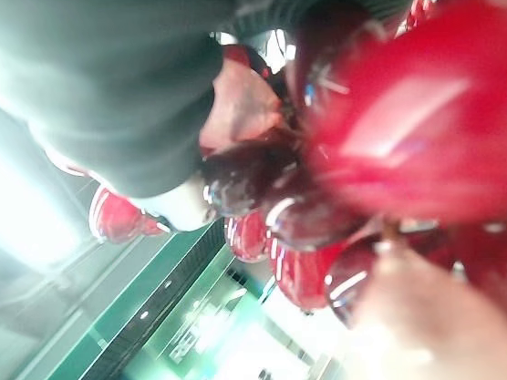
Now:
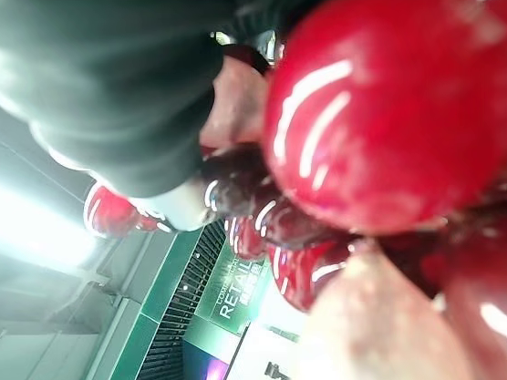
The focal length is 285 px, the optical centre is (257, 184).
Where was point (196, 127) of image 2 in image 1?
on the gripper
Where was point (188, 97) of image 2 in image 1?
on the gripper
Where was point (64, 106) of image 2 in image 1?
on the gripper
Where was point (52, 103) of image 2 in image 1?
on the gripper
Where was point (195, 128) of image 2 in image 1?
on the gripper
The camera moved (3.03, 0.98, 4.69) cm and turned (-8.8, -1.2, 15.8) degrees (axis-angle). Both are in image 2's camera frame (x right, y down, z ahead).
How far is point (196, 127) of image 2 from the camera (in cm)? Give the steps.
In image 1: it moves with the camera, so can't triangulate
Depth ≈ 7.2 cm
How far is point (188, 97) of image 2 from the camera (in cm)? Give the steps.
In image 1: it moves with the camera, so can't triangulate
Depth ≈ 6.5 cm
